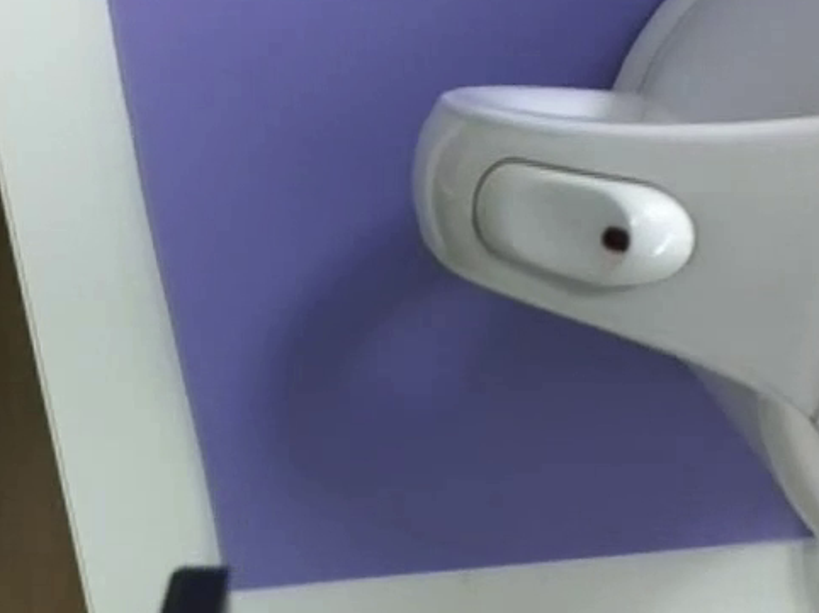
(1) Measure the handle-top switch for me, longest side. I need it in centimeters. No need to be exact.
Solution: About 4 centimetres
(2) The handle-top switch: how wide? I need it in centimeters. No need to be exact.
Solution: About 2 centimetres
